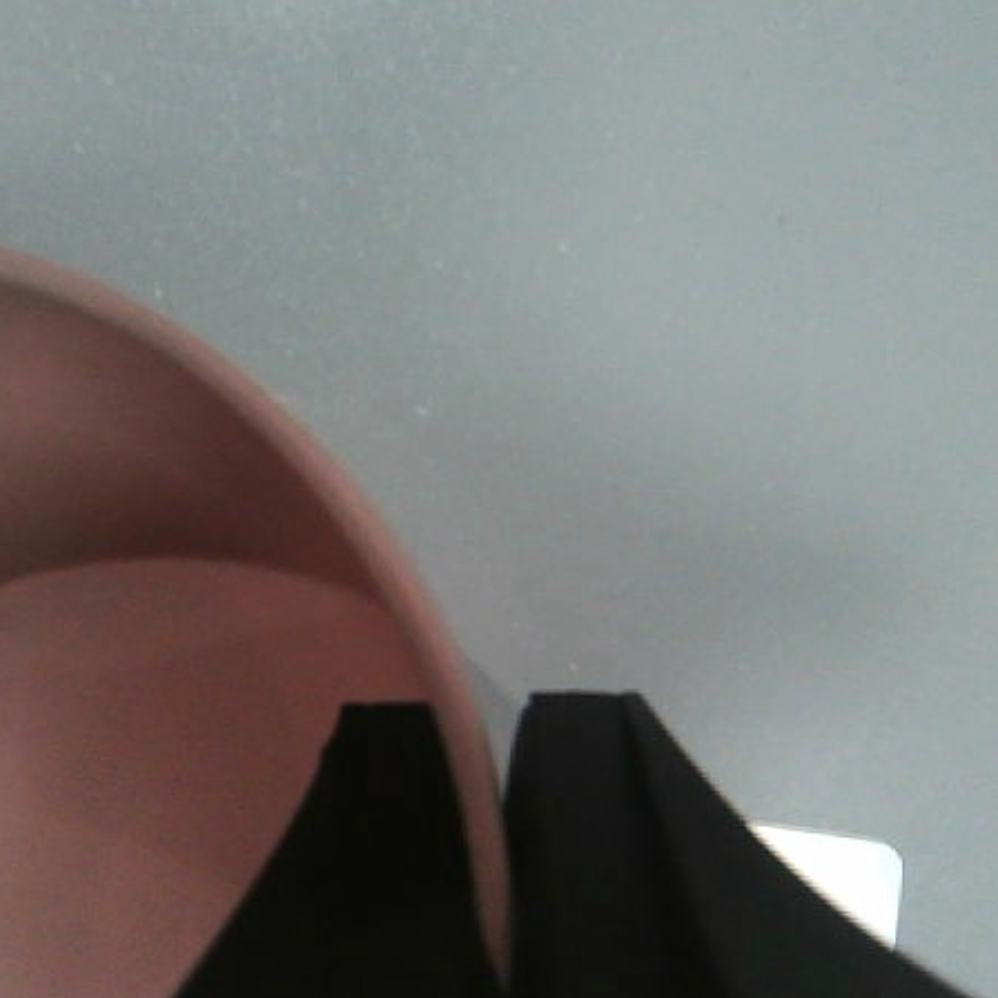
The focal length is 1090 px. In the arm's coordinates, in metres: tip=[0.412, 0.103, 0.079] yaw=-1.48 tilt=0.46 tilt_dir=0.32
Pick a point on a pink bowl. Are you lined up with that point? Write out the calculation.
Pink bowl: pixel (81, 600)
Going straight down, the gripper lands at: (496, 785)
Error right in the image ≈ -0.062 m
Error up in the image ≈ 0.020 m
Image right, in the arm's axes = (cos(yaw), sin(yaw)) = (cos(-1.48), sin(-1.48)) = (0.091, -0.996)
Image up, in the arm's axes = (-sin(yaw), cos(yaw)) = (0.996, 0.091)
Move = error right × image right + error up × image up = -0.062 × (0.091, -0.996) + 0.020 × (0.996, 0.091) = (0.014, 0.064) m
Target = tip + move = (0.412, 0.103) + (0.014, 0.064) = (0.426, 0.167) m
Length of the move = √(0.014² + 0.064²) = 0.066 m
Lined up (within 0.02 m)? 0.066 ≥ 0.02, so no
